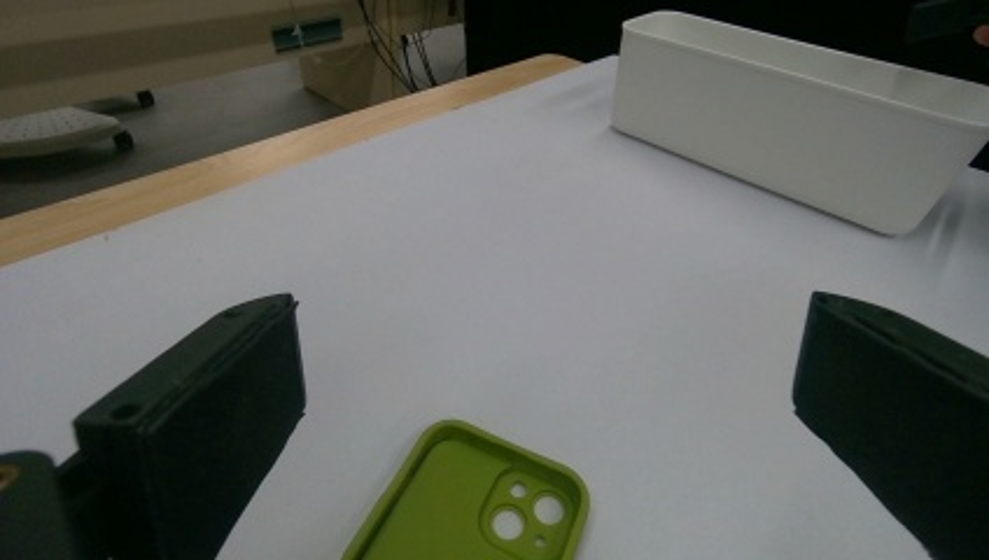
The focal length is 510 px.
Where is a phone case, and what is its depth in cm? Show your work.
Pixel: (479, 502)
Edge pixels: (388, 489), (584, 489)
Span in pixels = 584 − 388 = 196 px
True span ≈ 7.9 cm
Distance from the camera = focal length × true span / span in pixels = 510 × 7.9 / 196 = 20.6 cm
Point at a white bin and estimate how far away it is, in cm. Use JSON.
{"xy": [850, 131], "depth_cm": 35.7}
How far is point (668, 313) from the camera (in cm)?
30.4
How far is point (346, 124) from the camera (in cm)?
51.2
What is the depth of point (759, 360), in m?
0.280
